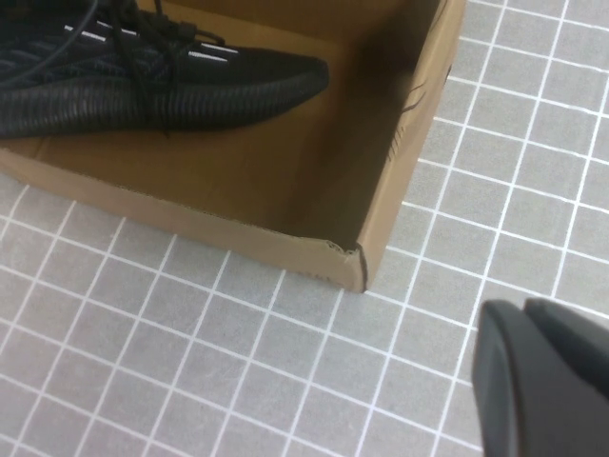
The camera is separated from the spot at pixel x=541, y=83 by 473 mm.
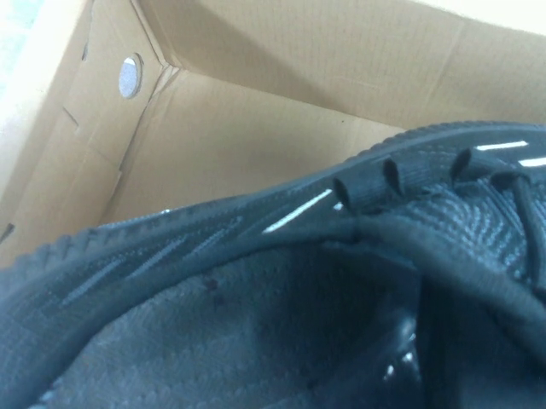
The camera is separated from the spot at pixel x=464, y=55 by 253 mm.
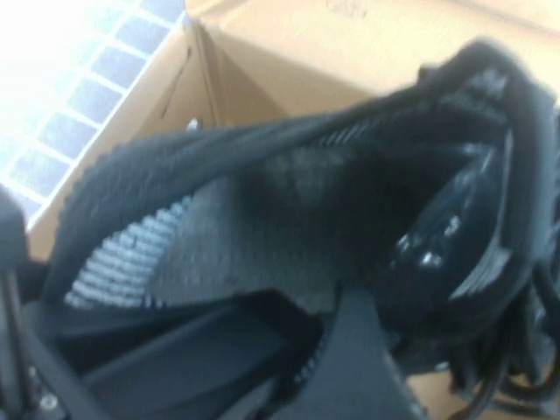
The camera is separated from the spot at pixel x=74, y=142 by 457 mm.
